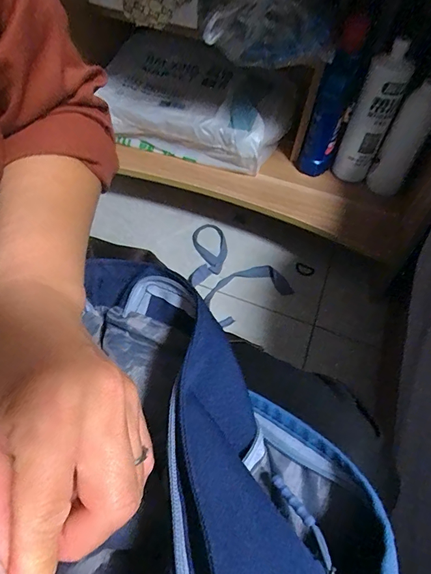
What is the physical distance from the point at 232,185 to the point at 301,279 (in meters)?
0.26

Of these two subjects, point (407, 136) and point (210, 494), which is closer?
point (210, 494)

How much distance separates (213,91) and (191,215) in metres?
0.28

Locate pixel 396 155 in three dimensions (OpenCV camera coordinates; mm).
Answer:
(347, -254, 736)

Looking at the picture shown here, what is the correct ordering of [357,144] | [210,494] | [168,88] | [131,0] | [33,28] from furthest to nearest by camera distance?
[168,88] → [357,144] → [131,0] → [33,28] → [210,494]

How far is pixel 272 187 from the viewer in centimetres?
78.5

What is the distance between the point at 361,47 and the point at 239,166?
286 millimetres

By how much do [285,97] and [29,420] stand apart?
2.447 feet

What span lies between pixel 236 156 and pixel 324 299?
13.75 inches

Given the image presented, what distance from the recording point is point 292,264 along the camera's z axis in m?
0.86

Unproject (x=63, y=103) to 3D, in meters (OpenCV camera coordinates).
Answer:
(-0.100, -0.121, 0.251)

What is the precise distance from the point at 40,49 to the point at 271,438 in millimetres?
262

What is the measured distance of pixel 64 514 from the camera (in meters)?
0.13

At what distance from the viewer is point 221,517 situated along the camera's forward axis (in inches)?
6.37

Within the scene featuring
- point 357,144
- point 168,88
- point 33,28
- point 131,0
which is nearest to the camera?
point 33,28

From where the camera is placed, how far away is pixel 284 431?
0.23 m

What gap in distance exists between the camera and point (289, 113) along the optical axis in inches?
29.62

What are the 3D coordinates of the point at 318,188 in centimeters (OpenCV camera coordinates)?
(22.3, -21.5, 83.3)

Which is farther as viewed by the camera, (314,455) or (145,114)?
(145,114)

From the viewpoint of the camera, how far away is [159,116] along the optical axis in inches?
30.50

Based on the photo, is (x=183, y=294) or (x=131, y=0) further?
(x=131, y=0)

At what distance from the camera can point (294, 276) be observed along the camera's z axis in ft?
2.84

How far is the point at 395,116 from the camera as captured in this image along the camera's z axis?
670 mm
